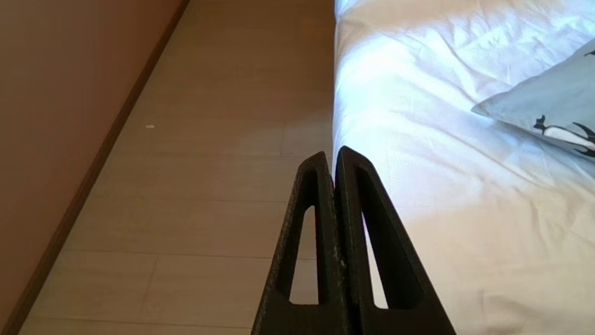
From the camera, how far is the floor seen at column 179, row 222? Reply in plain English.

I'd say 1284 millimetres.

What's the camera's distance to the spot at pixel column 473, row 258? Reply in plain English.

It's roughly 469 millimetres from the lens.

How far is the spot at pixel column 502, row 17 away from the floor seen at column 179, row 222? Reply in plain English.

Straight line: 943 millimetres.

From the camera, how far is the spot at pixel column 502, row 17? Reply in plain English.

875 millimetres or so.

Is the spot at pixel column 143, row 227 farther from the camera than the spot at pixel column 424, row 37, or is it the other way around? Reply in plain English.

That's the spot at pixel column 143, row 227.

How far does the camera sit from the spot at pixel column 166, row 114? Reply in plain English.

I'd estimate 1671 millimetres.

